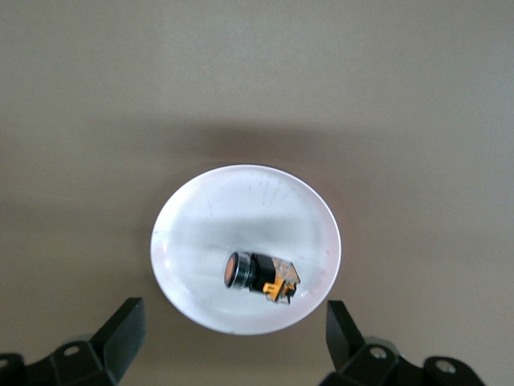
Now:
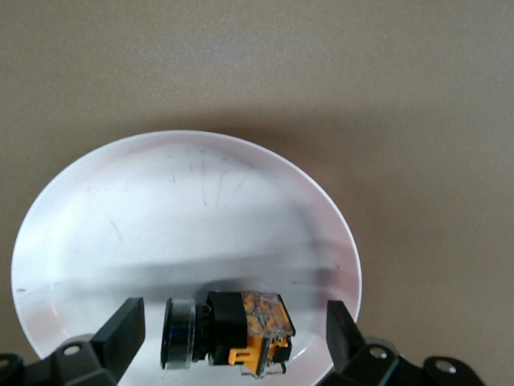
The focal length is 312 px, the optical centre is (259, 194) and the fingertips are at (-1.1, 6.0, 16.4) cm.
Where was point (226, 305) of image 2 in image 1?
[265, 262]
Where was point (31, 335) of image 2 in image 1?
[153, 259]
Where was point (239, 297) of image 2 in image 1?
[271, 259]
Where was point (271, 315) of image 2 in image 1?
[287, 271]
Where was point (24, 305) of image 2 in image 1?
[155, 241]
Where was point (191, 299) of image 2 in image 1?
[246, 255]
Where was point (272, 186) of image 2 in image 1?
[302, 202]
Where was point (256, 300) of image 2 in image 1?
[279, 263]
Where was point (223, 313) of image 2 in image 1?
[264, 265]
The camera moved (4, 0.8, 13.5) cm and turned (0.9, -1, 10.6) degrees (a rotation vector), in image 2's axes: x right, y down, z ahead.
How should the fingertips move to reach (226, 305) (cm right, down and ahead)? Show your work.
Match in image 1: (265, 262)
Lens distortion: small
Corrected for the turn = (265, 262) rotated by (-0.9, 1, -10.6) degrees = (283, 264)
Shift in x = 283 − 226 = 57 px
Pixels from centre = 283 − 259 = 24 px
Depth = (focal length × move right − pixels from centre × move ahead) / shift = (312 × 4 − 24 × 13.5) / 57 = (1248 − 324) / 57 = 924 / 57 = 16.2 cm
Right of the camera = (x − centre x) × depth / focal length = (226 − 259) × 16.2 / 312 = -1.7 cm
Down from the camera = (y − centre y) × depth / focal length = (305 − 194) × 16.2 / 312 = 5.8 cm
From the fingertips = (right, down, depth) − fingertips = (-1.7, 5.8, 16.2) − (-1.1, 6.0, 16.4) = (-0.6, -0.2, -0.2) cm
Between the fingers? yes
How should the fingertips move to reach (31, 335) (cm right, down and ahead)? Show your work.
Match in image 1: (153, 259)
Lens distortion: small
Corrected for the turn = (153, 259) rotated by (-0.9, 1, -10.6) degrees = (173, 282)
Shift in x = 173 − 31 = 142 px
Pixels from centre = 173 − 259 = -86 px
Depth = (focal length × move right − pixels from centre × move ahead) / shift = (312 × 4 − (-86) × 13.5) / 142 = (1248 − (-1161)) / 142 = 2409 / 142 = 17.0 cm
Right of the camera = (x − centre x) × depth / focal length = (31 − 259) × 17.0 / 312 = -12.4 cm
Down from the camera = (y − centre y) × depth / focal length = (335 − 194) × 17.0 / 312 = 7.7 cm
From the fingertips = (right, down, depth) − fingertips = (-12.4, 7.7, 17.0) − (-1.1, 6.0, 16.4) = (-11.3, 1.7, 0.6) cm
Between the fingers? no
